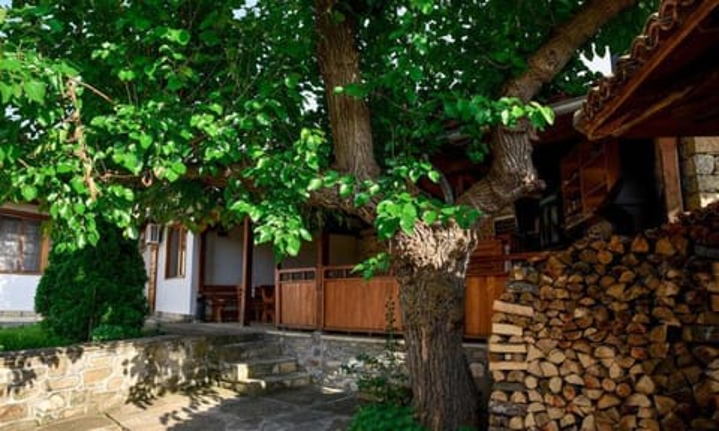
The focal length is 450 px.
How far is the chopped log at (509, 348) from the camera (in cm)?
344.9
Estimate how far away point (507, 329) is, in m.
3.490
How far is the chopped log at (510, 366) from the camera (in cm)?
342.6
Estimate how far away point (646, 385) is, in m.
2.861
